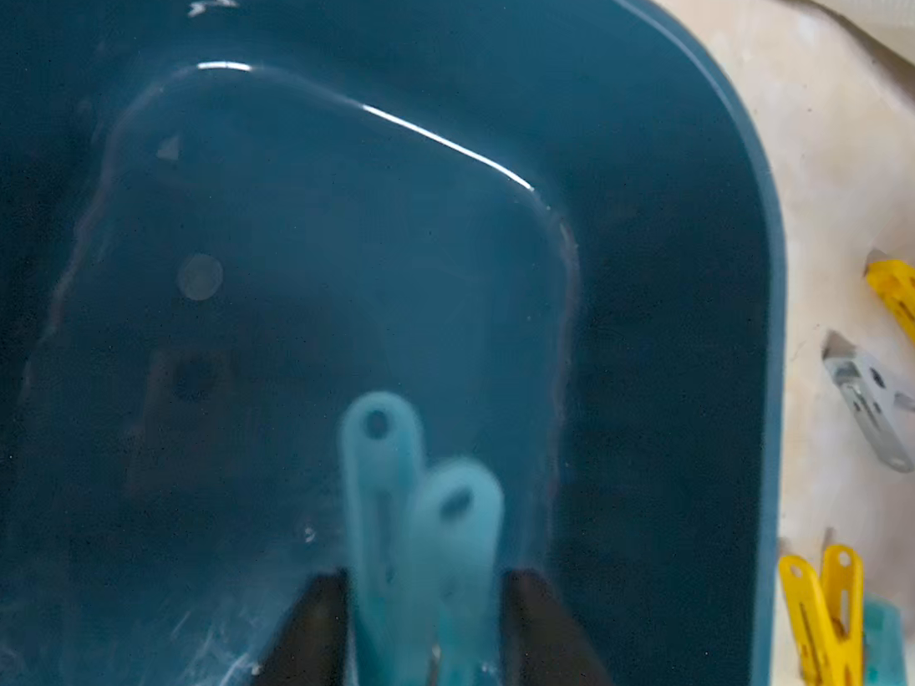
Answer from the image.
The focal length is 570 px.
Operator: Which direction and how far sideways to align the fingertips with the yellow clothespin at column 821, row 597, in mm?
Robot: 140 millimeters to the right
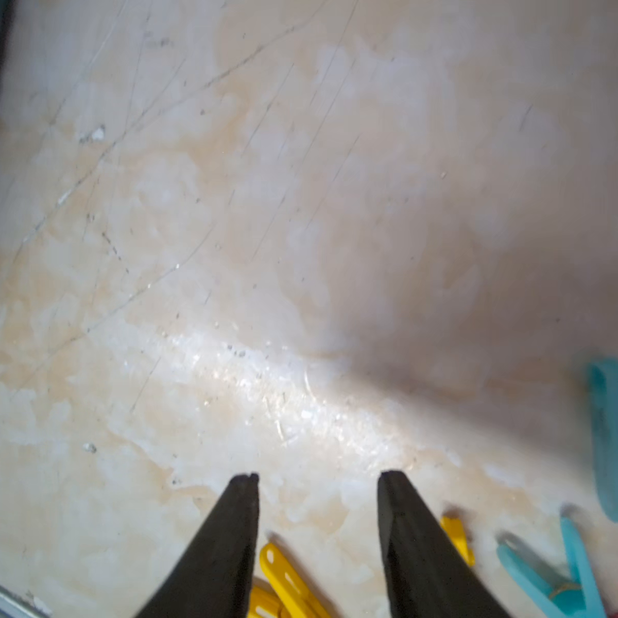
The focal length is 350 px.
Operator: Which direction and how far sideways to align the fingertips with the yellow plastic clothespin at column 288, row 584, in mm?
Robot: 16 millimeters to the left
